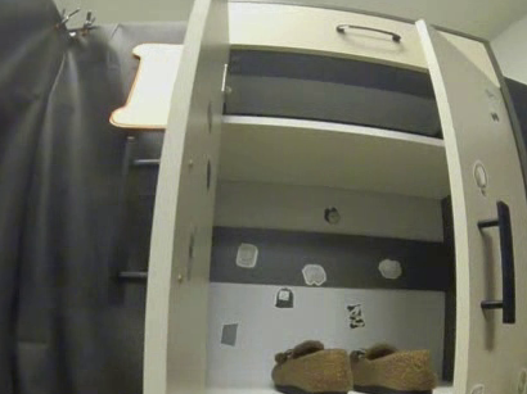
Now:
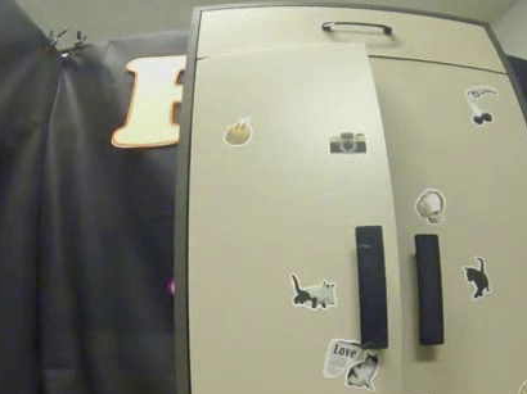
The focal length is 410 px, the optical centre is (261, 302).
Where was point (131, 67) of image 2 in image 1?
[137, 51]
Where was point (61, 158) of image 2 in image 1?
[56, 132]
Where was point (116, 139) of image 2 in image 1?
[114, 118]
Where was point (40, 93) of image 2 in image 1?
[44, 67]
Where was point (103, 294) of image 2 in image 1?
[83, 271]
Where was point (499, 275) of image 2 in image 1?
hidden
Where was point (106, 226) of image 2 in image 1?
[93, 203]
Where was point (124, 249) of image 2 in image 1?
[109, 227]
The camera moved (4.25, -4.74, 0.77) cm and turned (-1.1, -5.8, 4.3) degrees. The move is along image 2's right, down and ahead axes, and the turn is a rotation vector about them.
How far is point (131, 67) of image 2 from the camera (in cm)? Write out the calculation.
Match in image 1: (137, 51)
Lens distortion: too large to triangulate
Estimated depth ≈ 85.8 cm
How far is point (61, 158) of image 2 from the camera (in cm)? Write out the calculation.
Match in image 1: (56, 132)
Lens distortion: too large to triangulate
Estimated depth ≈ 84.6 cm
